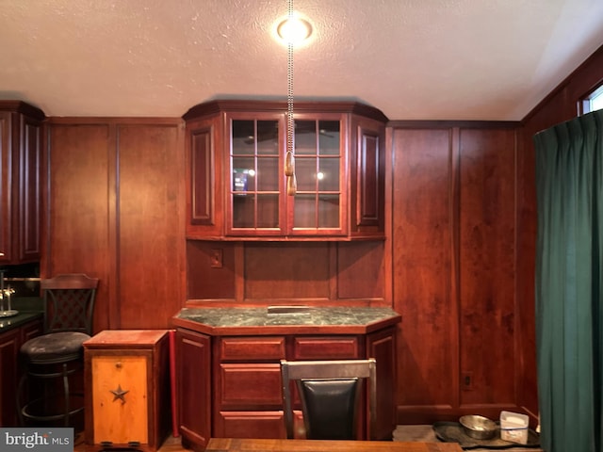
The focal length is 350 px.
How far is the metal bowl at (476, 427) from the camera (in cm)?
254.1
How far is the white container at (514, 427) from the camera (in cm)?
246.3
